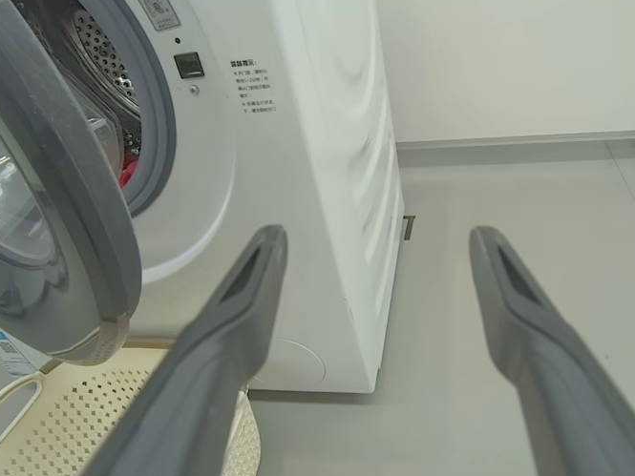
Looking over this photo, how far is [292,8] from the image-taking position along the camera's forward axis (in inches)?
14.62

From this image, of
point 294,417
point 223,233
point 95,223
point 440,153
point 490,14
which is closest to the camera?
point 95,223

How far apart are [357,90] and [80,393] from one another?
0.52m

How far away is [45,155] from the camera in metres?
0.26

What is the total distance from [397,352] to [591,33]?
2.182 ft

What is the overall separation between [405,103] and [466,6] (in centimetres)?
21.4

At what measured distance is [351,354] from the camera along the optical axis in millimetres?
556

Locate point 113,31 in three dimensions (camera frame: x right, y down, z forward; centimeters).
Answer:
(-17.0, -17.2, 40.3)

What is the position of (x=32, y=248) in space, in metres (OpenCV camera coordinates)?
(-0.279, 0.010, 0.485)

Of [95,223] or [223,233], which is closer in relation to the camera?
[95,223]

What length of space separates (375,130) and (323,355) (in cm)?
33.4

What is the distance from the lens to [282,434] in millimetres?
608

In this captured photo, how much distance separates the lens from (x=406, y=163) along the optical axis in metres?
1.11

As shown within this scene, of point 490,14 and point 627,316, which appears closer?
point 627,316

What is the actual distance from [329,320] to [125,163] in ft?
0.89

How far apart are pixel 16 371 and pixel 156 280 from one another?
371 mm

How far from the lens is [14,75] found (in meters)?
0.24

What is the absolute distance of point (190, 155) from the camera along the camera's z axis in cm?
45.9

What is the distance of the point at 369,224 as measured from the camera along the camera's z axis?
0.61m

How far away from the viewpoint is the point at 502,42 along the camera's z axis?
84.3 centimetres

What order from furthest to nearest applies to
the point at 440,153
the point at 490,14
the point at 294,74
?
the point at 440,153, the point at 490,14, the point at 294,74

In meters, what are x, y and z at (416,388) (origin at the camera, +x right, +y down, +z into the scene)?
(0.131, 0.200, 0.616)

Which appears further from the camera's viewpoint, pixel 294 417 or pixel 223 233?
pixel 294 417
